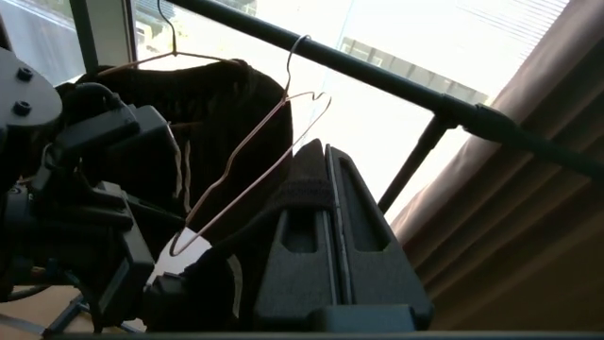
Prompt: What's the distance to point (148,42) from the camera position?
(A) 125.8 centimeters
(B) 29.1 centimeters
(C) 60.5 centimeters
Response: (A) 125.8 centimeters

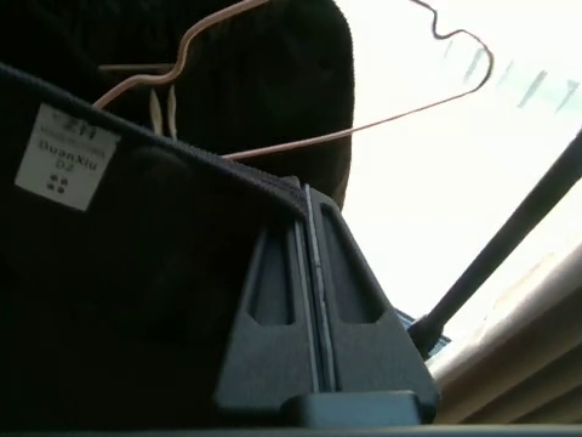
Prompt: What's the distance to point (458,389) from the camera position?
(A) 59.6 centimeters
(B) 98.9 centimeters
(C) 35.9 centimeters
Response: (B) 98.9 centimeters

